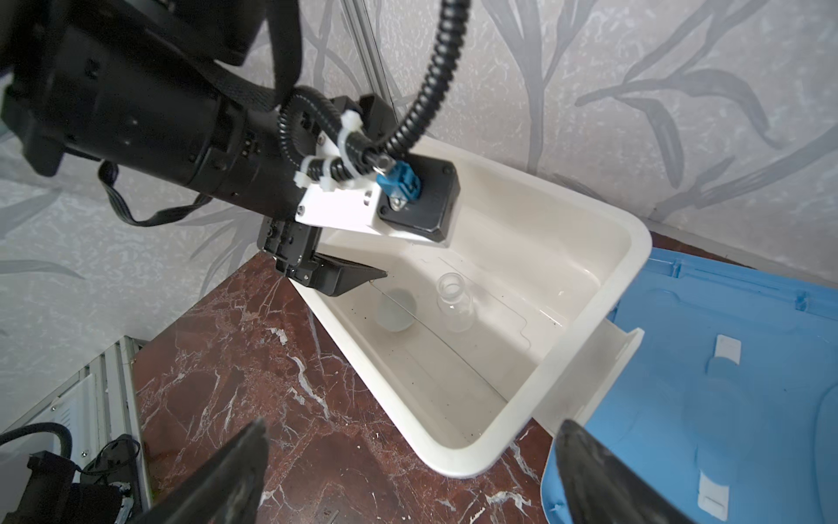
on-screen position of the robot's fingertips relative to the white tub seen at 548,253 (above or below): below
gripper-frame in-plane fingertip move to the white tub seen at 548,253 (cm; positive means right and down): [16, 5]
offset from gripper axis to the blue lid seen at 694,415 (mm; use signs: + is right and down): [282, 165]
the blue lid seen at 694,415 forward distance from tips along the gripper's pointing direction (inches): 5
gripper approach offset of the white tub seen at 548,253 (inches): 9
